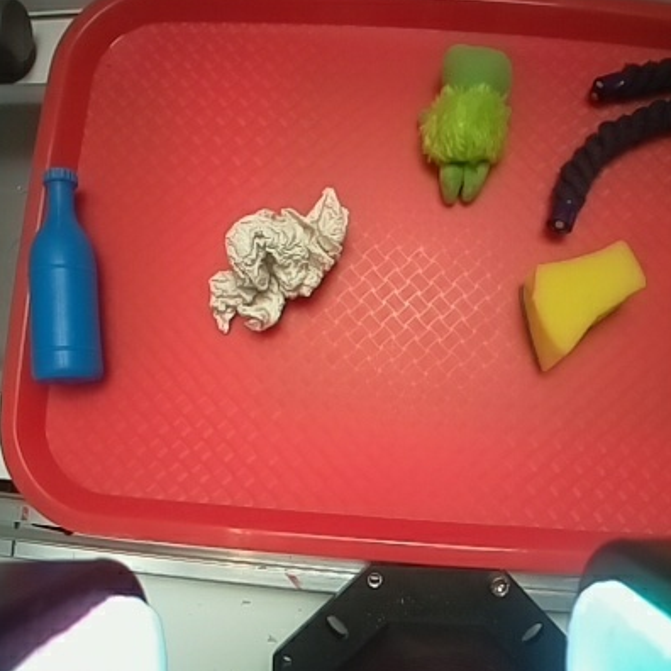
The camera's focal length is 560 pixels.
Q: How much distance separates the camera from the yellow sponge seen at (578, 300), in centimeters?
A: 26.2 cm.
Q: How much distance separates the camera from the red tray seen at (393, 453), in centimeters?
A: 28.6 cm.
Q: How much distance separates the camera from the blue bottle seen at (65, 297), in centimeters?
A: 27.3 cm.
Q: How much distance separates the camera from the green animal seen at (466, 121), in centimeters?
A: 27.1 cm.
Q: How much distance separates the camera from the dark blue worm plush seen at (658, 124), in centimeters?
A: 28.4 cm.
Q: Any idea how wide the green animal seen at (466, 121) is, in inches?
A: 1.8 in.
